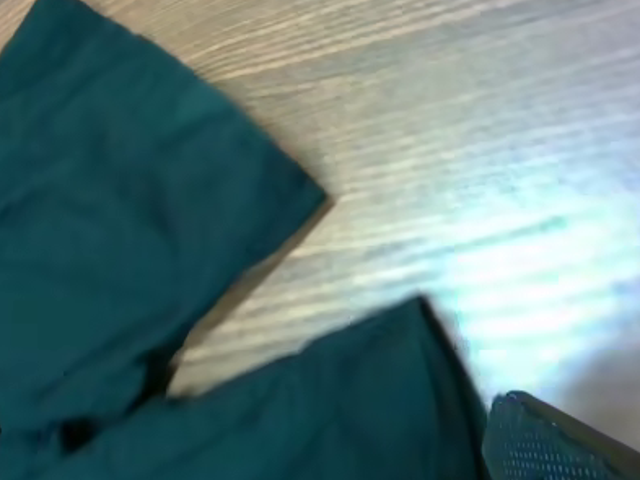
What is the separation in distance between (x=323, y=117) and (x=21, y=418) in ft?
0.788

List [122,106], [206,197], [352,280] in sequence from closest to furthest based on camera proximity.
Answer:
[352,280], [206,197], [122,106]

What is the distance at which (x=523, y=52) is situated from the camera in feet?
0.718

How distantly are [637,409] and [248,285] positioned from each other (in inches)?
6.01

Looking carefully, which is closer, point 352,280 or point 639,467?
point 639,467

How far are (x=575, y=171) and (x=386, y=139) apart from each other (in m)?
0.072

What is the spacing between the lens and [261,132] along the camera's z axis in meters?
0.251

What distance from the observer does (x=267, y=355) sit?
24.0cm

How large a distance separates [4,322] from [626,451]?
1.097 feet

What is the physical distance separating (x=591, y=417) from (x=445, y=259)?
0.070 metres

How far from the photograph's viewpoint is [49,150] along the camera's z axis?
1.013 feet

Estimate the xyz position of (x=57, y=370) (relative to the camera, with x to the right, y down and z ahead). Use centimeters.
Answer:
(-15.1, 7.6, 28.8)

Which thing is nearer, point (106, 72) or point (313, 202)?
point (313, 202)

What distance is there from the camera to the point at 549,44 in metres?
0.216

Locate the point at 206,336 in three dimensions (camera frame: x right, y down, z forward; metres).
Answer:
(-0.056, 0.047, 0.255)

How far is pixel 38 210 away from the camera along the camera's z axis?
308 millimetres

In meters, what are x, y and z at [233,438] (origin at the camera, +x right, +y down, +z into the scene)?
(-0.039, 0.089, 0.237)

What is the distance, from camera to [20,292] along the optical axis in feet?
1.010

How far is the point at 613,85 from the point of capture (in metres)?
0.205

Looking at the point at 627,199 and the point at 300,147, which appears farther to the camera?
the point at 300,147

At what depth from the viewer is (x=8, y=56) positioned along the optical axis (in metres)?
0.317

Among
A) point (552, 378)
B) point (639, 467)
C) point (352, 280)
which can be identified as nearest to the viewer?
point (639, 467)

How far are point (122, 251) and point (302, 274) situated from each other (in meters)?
0.108
